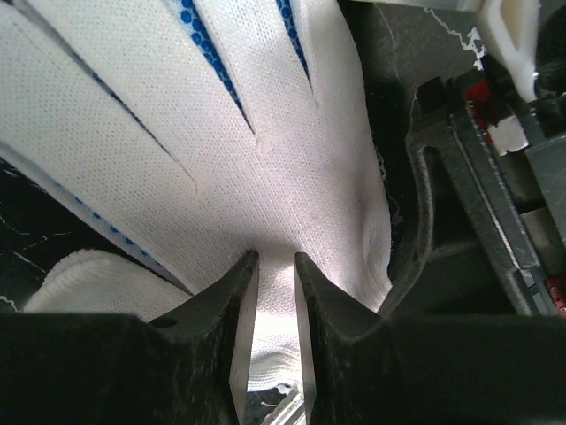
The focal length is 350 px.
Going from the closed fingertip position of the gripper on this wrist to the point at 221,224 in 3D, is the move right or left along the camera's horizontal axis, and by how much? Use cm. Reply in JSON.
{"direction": "left", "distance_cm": 2.0}

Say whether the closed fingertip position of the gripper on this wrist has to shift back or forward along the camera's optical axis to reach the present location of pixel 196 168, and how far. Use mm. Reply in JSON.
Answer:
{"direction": "back", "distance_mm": 30}

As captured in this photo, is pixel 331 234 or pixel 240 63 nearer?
pixel 240 63

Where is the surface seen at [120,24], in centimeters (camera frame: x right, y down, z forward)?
(-4.3, -5.3, 9.4)

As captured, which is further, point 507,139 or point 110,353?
point 507,139

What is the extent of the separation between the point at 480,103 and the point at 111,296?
129 mm

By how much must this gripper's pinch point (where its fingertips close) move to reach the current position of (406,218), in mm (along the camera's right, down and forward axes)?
(76, -17, 51)

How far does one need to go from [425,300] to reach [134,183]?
0.114 metres

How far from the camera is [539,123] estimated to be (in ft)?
0.274

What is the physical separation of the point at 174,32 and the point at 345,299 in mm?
90

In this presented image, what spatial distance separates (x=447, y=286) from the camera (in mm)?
125

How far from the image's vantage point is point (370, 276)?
175 millimetres

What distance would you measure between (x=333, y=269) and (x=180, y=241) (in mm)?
70

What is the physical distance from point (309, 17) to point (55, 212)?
4.22 inches

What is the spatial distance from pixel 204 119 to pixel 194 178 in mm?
20

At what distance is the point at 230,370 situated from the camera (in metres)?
0.075

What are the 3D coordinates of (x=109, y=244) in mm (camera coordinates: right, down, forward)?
(-58, 10, 119)

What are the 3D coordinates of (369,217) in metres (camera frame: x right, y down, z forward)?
(0.044, 0.001, 0.163)

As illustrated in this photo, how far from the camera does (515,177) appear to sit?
102 millimetres

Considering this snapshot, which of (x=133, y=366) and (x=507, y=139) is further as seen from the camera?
(x=507, y=139)

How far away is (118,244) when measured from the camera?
119 mm

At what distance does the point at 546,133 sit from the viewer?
0.275 ft

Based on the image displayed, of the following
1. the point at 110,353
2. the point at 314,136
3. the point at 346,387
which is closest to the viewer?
the point at 110,353

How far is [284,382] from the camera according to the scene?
173mm

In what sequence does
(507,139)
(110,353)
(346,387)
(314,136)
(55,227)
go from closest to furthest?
(110,353) → (346,387) → (507,139) → (55,227) → (314,136)

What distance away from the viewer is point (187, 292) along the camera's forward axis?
5.20 inches

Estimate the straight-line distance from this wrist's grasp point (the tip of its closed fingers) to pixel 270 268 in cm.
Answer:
0.6
